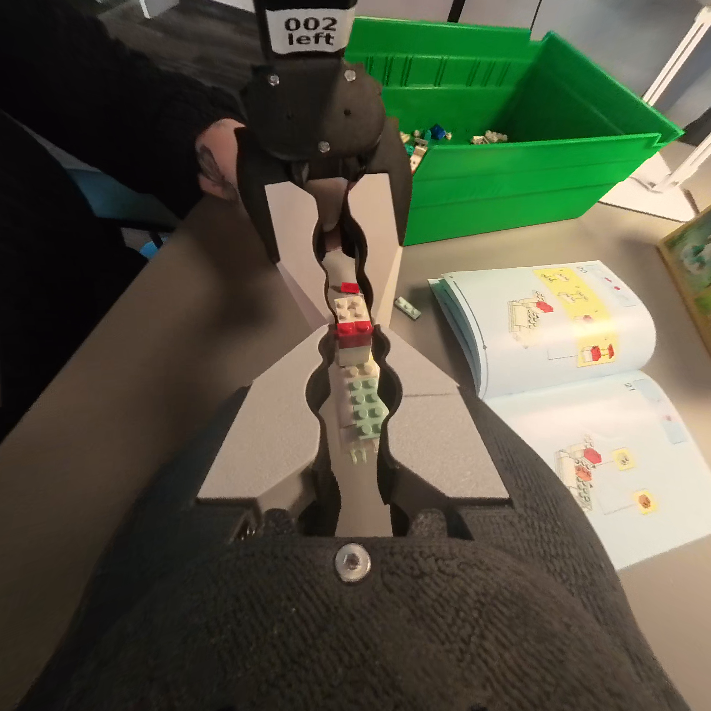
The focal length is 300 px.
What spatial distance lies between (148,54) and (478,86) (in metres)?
2.497

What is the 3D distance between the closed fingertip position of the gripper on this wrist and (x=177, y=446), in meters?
0.139

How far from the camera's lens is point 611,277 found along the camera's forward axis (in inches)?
11.04

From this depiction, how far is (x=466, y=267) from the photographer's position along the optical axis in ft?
0.993

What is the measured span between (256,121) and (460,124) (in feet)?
1.225

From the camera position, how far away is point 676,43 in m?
1.774

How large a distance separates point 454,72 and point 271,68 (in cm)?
32.0

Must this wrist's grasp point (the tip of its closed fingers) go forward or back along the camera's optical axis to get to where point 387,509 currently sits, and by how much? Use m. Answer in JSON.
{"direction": "forward", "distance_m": 0.039}

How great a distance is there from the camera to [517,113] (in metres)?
0.413

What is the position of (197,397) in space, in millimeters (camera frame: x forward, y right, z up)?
(206, -109, -29)

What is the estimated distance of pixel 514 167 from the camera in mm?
247

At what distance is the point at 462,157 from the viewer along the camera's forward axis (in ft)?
0.712

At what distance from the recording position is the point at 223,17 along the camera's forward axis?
2.162 meters

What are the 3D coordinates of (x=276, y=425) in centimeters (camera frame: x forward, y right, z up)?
(8.2, -2.2, -1.9)

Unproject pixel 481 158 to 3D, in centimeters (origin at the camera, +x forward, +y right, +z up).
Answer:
(22.4, 9.5, 14.8)

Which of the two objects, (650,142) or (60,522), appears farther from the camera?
(650,142)

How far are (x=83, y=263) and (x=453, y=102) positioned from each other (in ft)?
1.463

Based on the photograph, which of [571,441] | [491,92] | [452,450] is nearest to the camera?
[452,450]

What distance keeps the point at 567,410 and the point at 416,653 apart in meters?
0.258

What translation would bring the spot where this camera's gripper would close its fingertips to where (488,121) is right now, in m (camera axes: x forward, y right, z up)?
(0.263, 0.185, 0.313)

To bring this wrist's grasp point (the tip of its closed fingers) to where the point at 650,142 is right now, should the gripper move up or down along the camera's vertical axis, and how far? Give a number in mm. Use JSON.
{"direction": "up", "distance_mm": 184}

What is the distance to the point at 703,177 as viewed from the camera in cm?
47.0

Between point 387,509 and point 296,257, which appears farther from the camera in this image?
point 387,509

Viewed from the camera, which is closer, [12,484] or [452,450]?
[452,450]

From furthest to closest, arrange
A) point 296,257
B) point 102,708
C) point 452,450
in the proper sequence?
point 296,257 → point 452,450 → point 102,708

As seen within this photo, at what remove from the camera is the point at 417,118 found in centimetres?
38.0

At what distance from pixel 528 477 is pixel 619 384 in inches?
10.62
